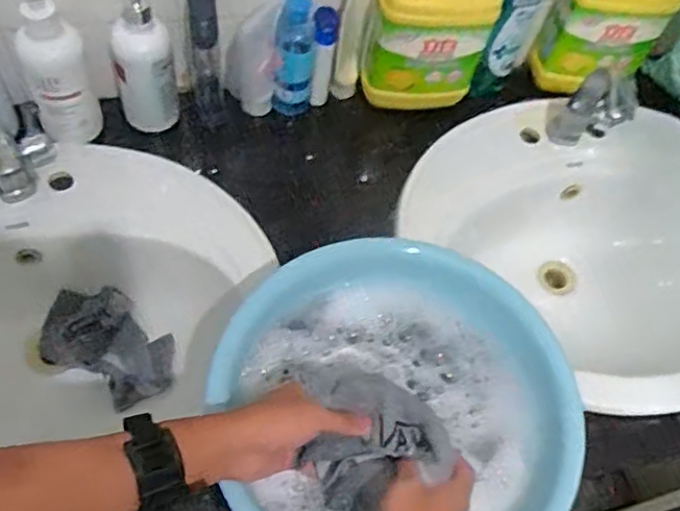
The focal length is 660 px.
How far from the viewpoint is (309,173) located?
0.959 metres

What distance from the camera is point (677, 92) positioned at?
3.298 feet

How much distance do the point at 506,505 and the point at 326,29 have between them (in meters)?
0.571

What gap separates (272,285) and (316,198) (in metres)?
0.355

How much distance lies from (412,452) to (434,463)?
3.0 cm

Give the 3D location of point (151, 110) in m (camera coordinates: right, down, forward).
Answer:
(-0.234, -0.179, 0.836)

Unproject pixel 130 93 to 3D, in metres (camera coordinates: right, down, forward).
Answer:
(-0.251, -0.194, 0.810)

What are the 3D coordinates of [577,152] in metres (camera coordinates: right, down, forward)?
(0.322, -0.138, 0.913)

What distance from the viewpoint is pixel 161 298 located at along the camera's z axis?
2.755 ft

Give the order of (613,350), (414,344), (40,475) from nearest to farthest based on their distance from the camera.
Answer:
(40,475)
(414,344)
(613,350)

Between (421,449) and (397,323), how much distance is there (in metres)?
0.157

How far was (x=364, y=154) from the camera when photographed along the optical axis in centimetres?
95.8

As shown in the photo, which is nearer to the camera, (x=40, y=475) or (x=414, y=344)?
(x=40, y=475)

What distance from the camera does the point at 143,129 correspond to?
85.4 cm

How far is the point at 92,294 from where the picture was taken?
822mm

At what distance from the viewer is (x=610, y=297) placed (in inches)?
37.38

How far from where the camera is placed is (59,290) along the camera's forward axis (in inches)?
31.62

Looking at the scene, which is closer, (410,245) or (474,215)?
(410,245)

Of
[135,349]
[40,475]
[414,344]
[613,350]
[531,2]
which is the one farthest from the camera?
[613,350]

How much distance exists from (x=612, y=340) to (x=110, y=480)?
28.96 inches

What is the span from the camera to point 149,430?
49.0 centimetres

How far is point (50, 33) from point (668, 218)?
2.665 feet

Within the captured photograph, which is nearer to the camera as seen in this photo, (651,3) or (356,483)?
(356,483)
